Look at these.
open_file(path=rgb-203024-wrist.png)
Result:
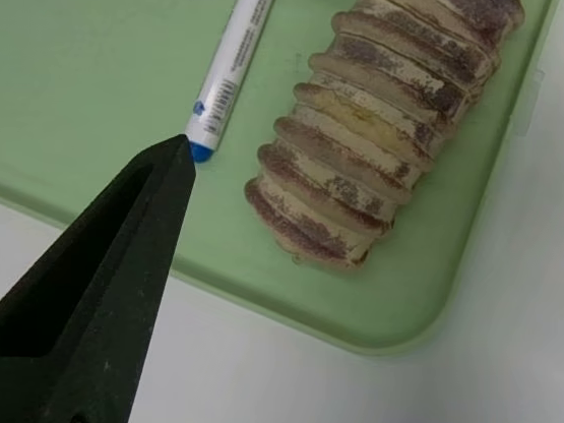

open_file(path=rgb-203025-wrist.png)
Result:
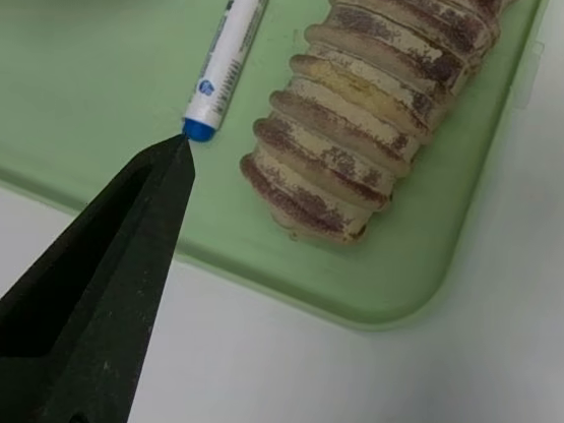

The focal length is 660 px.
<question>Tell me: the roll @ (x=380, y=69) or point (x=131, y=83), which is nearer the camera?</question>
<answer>roll @ (x=380, y=69)</answer>
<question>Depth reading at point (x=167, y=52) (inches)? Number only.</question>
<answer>13.1</answer>
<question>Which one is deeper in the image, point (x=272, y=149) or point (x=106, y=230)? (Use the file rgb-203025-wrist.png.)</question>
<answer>point (x=272, y=149)</answer>
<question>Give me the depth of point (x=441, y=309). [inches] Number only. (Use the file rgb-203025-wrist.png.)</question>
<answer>10.5</answer>
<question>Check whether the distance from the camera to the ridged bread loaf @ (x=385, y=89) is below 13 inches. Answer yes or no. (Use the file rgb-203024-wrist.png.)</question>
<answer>yes</answer>
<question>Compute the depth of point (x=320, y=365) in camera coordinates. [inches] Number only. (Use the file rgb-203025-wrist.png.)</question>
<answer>11.1</answer>
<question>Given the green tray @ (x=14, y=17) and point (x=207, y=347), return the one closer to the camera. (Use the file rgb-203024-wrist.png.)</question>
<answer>point (x=207, y=347)</answer>
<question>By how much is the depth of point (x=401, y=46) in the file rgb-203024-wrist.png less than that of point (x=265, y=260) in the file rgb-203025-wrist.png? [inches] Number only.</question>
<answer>1.8</answer>
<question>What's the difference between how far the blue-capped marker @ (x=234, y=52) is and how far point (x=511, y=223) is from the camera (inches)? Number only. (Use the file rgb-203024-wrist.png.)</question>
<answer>1.9</answer>
